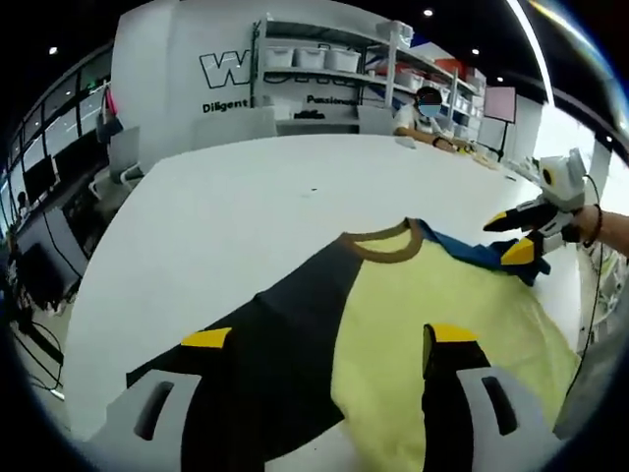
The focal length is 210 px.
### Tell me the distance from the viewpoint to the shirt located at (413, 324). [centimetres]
18.2 centimetres

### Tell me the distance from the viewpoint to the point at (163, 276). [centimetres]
21.0 centimetres

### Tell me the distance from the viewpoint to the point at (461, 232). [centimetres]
32.1 centimetres

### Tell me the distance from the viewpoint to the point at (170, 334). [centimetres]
15.3 centimetres

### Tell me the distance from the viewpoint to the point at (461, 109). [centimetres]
260.9 centimetres

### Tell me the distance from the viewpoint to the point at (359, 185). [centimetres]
44.6 centimetres

